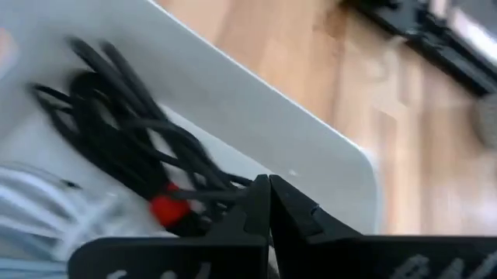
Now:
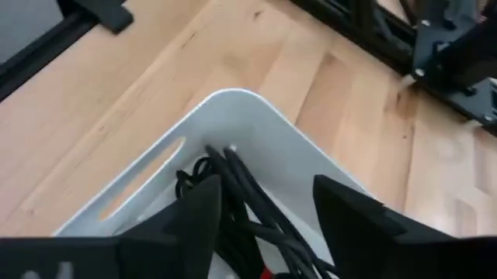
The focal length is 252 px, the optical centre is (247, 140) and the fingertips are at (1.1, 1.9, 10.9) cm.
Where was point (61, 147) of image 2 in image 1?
out of view
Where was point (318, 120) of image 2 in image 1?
[242, 40]
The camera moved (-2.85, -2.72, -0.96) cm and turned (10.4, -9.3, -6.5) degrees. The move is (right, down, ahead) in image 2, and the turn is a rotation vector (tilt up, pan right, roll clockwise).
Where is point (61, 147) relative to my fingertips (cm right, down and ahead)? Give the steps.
Same point in image 1: out of view, so can't triangulate
Depth: about 17.0 cm
Right of the camera: about -12.7 cm
Down from the camera: about 0.5 cm
Offset = (right, down, depth) - fingertips = (-12.7, 0.5, 17.0) - (1.1, 1.9, 10.9) = (-13.8, -1.4, 6.1) cm
Between the fingers? no
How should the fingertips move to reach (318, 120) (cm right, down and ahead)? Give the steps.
Same point in image 1: (242, 40)
Lens distortion: small
With the camera's turn undone = (242, 40) rotated by (-10.4, 9.3, 6.5) degrees = (291, 91)
Disparity in y = 91 - 120 = -29 px
Pixels from centre = 91 - 140 = -49 px
Depth = (focal length * move down - pixels from centre * move ahead) / disparity = (252 * (-2.72) - (-49) * (-0.96)) / (-29) = (-685.44 - 47.04) / (-29) = -732.48 / (-29) = 25.3 cm
Right of the camera = (x - centre x) * depth / focal length = (318 - 247) * 25.3 / 252 = 7.1 cm
Down from the camera = (y - centre y) * depth / focal length = (120 - 140) * 25.3 / 252 = -2.0 cm
Offset = (right, down, depth) - fingertips = (7.1, -2.0, 25.3) - (1.1, 1.9, 10.9) = (6.0, -3.9, 14.4) cm
Between the fingers? no
